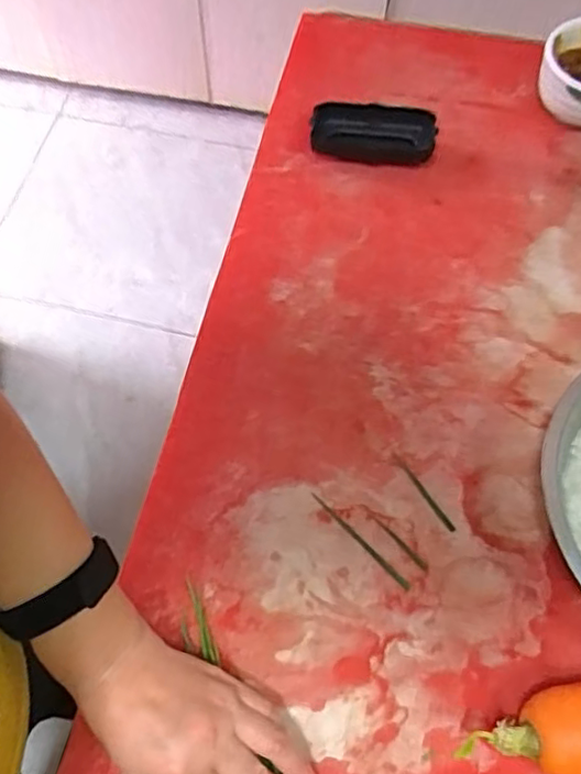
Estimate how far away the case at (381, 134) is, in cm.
59.0
